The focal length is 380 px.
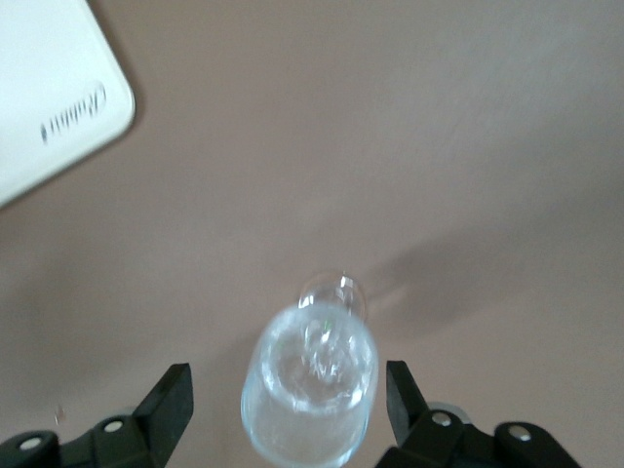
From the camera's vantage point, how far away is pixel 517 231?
1.156 feet

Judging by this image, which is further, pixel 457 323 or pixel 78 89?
pixel 78 89

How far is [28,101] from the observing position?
0.401 metres

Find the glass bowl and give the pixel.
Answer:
[310,391]

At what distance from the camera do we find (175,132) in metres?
0.386

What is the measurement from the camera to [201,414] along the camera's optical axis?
405 millimetres

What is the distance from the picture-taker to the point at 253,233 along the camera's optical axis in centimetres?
38.3

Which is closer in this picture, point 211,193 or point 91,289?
point 211,193

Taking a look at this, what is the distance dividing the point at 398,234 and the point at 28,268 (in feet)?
1.332

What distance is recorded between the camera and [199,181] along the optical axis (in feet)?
1.267

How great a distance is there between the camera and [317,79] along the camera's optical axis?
364mm

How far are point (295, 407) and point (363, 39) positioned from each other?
330 mm

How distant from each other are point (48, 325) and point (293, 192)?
31.7 cm

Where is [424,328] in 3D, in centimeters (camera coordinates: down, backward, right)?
(9.1, -36.9, 10.8)

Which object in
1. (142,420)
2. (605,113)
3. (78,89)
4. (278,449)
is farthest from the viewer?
(78,89)

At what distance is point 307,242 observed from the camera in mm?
377

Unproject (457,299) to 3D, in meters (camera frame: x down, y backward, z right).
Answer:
(0.062, -0.363, 0.138)

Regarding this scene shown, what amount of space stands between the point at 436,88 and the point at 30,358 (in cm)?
52.4
